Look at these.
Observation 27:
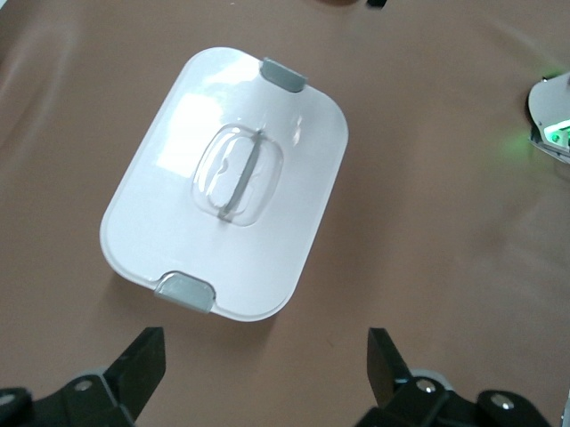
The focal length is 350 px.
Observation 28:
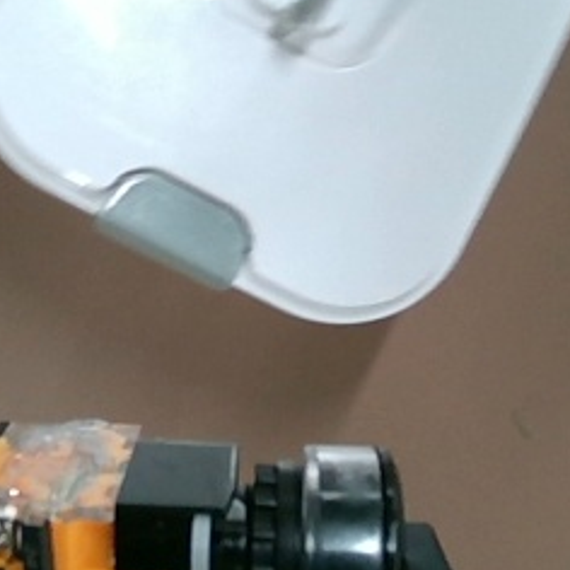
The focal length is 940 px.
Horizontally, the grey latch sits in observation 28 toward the left.
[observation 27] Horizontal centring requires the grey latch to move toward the right.
